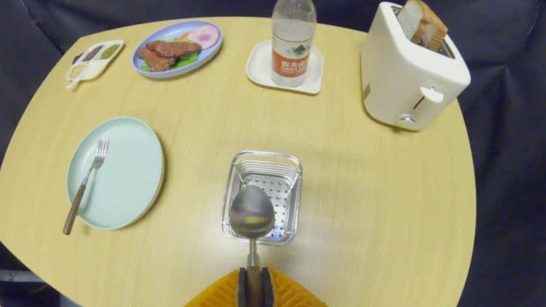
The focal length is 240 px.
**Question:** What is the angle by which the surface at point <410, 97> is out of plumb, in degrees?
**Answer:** 2°

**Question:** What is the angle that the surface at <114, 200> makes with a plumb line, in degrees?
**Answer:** 86°

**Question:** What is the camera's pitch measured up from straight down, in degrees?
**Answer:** 20°

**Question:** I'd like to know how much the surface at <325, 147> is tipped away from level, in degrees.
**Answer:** 0°

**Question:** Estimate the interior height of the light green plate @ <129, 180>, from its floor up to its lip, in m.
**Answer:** 0.023 m

